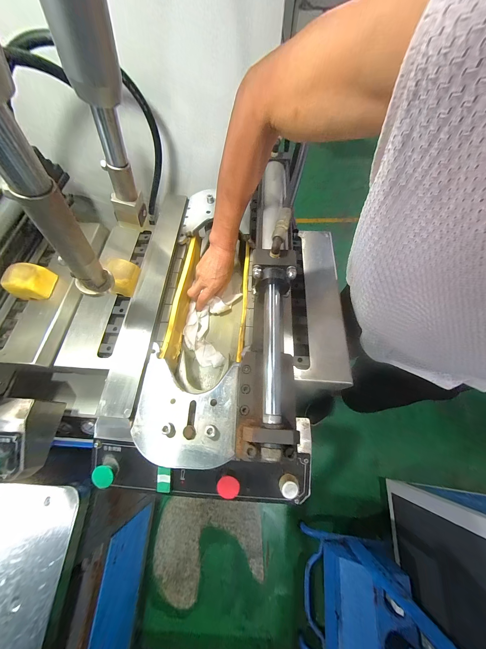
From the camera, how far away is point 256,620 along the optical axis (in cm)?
80.1

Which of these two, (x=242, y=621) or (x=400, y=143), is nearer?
(x=400, y=143)

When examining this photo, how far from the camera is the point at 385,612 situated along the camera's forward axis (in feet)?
2.152

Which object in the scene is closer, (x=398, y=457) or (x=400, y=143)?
(x=400, y=143)

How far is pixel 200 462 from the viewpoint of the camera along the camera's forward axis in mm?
299

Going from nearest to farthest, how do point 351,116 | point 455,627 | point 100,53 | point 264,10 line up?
point 351,116 < point 100,53 < point 264,10 < point 455,627

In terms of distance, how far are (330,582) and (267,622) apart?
28.0cm

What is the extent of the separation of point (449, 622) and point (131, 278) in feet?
4.166

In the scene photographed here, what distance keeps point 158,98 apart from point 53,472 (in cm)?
89.8

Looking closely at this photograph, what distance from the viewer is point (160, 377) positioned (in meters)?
0.350

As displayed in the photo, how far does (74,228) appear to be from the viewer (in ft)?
0.742

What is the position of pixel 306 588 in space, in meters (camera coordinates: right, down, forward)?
(0.240, 0.988, 0.788)

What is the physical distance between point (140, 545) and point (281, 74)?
4.725 feet

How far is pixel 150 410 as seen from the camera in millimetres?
329

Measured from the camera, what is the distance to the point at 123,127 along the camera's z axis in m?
0.463

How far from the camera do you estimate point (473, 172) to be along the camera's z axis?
0.464 ft

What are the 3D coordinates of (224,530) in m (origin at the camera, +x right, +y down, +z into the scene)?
(-0.084, 0.949, 0.968)

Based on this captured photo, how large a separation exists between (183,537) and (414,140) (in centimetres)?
140.2

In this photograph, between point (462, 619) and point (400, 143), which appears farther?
point (462, 619)

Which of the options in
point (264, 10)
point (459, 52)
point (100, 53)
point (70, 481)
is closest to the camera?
point (459, 52)

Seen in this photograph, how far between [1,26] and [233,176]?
48.2 cm

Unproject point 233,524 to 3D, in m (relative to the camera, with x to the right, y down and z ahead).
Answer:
(-0.044, 0.913, 0.963)

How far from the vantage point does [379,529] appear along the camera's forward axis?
908 mm
